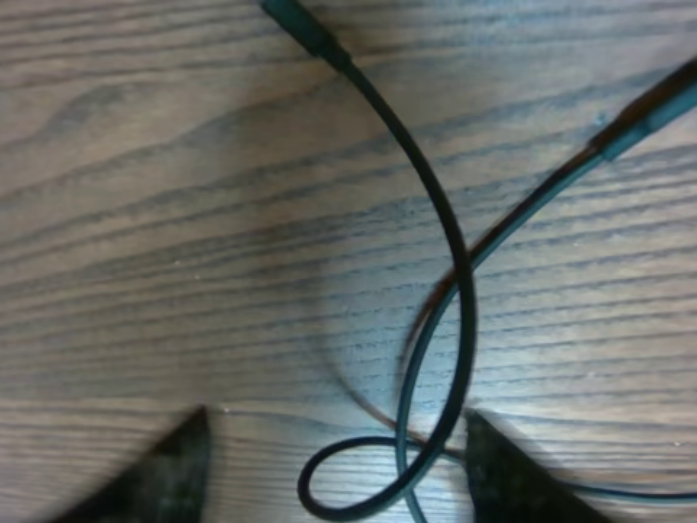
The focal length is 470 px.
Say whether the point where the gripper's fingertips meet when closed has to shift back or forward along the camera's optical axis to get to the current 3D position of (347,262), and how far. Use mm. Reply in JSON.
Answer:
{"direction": "forward", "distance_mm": 62}

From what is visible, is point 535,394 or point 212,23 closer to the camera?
point 212,23

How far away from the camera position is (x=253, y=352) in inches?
6.91

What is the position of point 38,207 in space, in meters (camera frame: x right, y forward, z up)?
(-0.106, 0.159, 0.019)

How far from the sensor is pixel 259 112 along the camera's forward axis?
0.459 feet

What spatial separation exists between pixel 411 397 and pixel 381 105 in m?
0.102

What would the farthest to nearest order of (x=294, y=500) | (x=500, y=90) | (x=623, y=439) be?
(x=294, y=500), (x=623, y=439), (x=500, y=90)

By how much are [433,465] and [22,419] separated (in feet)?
0.583

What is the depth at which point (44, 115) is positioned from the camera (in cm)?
14.6

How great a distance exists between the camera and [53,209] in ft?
0.523

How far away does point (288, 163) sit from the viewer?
0.145 meters

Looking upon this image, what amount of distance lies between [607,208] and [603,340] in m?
0.047

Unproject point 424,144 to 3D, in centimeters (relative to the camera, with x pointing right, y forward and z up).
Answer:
(2.2, 13.9, 3.4)

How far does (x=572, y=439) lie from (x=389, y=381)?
7.3 cm

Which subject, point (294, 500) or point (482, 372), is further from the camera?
point (294, 500)

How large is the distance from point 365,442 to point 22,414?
0.149 meters

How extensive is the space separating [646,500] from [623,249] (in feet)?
0.362

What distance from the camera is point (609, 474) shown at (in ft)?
0.599

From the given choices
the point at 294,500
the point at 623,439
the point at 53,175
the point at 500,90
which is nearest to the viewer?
the point at 500,90

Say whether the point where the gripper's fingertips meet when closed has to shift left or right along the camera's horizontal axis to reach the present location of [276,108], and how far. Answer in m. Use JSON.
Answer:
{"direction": "left", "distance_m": 0.019}

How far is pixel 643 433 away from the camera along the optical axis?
0.173m

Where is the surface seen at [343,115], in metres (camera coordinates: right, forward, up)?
(-0.002, 0.138, 0.043)

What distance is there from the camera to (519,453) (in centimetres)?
7.1

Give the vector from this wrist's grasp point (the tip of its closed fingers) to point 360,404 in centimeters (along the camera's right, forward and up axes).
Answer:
(0.7, 8.5, -2.1)

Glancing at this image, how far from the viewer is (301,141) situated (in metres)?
0.142

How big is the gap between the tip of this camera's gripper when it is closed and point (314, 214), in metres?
0.075

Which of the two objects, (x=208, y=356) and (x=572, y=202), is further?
(x=208, y=356)
